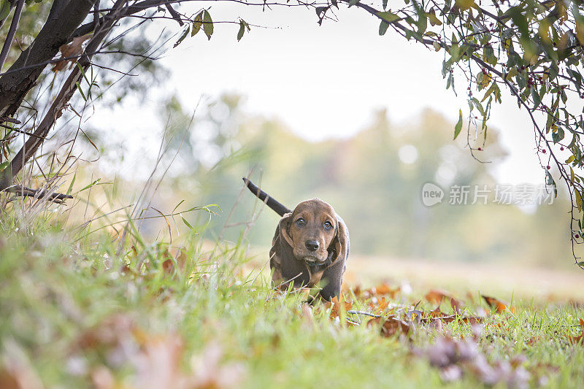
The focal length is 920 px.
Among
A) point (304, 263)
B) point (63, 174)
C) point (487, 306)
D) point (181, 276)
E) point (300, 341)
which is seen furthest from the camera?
point (487, 306)

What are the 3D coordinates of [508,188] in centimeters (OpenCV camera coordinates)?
(422, -11, 1800)

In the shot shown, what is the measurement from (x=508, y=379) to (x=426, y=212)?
57.2 metres

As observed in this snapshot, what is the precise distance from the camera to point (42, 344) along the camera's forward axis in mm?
2295

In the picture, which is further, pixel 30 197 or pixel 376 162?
pixel 376 162

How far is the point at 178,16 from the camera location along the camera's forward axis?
546 centimetres

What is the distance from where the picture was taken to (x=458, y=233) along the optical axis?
58719 millimetres

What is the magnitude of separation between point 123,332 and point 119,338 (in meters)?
0.05

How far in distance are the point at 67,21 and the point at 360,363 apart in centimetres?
265

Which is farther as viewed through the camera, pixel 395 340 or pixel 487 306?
pixel 487 306

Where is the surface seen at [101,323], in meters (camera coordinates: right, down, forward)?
(-0.51, 0.35, 2.49)

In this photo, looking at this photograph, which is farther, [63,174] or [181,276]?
[63,174]

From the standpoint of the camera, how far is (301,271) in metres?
6.13

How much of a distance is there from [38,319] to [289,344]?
2.60 ft

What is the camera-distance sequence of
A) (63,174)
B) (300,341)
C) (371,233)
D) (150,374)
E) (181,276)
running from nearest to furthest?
(150,374), (300,341), (181,276), (63,174), (371,233)

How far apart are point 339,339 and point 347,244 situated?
124 inches

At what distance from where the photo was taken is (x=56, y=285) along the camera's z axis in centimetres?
267

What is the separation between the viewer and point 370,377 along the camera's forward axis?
269cm

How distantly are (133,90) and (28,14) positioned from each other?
1090 mm

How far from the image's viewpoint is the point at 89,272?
10.9 feet

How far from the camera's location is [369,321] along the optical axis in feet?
15.3

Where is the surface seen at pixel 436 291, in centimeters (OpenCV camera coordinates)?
(144, 96, 915)

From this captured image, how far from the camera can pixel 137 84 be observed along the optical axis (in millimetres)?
8023
